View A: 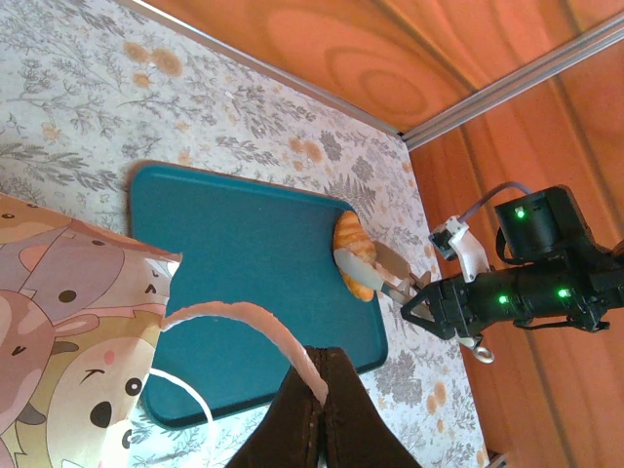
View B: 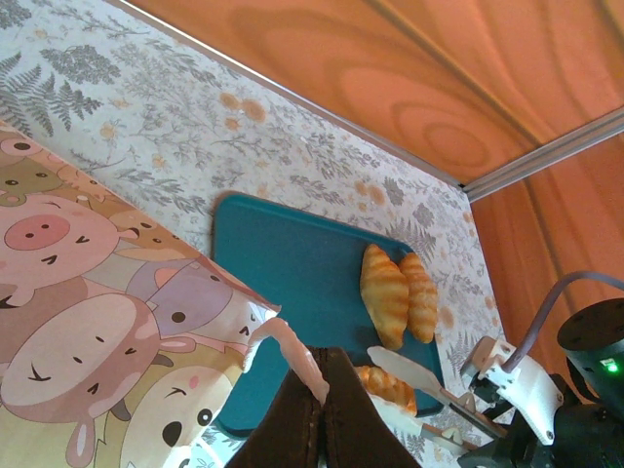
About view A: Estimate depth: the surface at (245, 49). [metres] 0.625
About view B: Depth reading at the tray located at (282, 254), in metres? 0.487
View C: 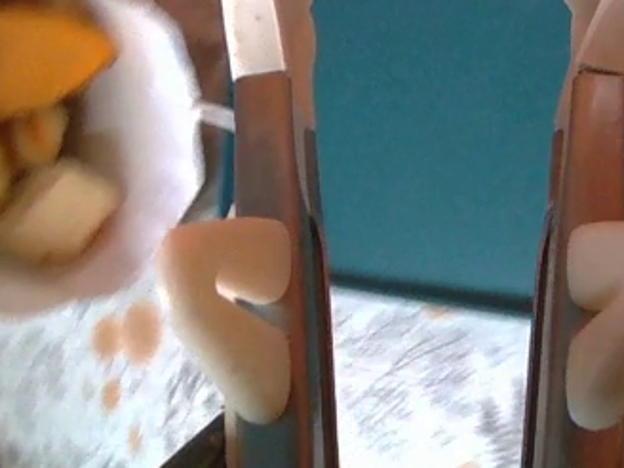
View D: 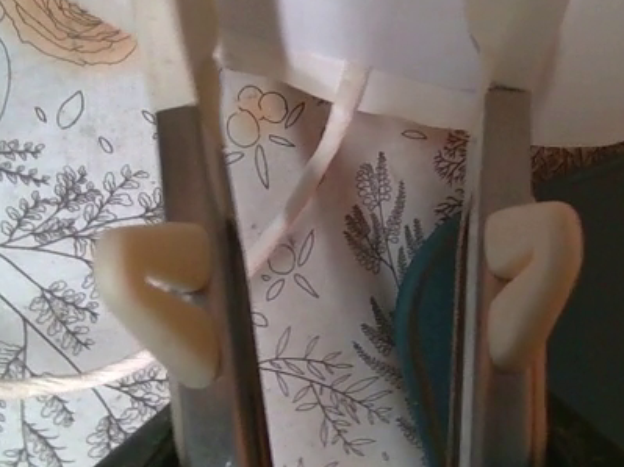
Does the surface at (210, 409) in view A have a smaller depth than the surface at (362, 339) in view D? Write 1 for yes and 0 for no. 0
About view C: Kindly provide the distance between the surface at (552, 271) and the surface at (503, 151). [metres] 0.242
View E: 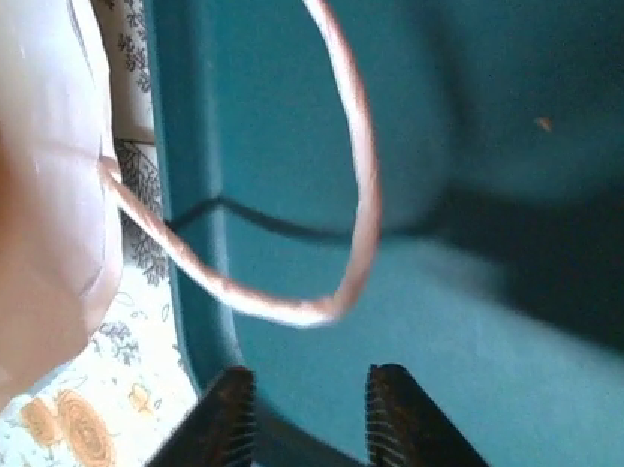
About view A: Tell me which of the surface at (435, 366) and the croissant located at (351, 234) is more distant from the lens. surface at (435, 366)
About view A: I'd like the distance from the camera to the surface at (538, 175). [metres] 0.768
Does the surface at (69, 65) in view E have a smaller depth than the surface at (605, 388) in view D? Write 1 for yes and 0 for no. 1
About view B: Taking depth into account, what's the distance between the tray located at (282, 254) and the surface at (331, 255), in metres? 0.087
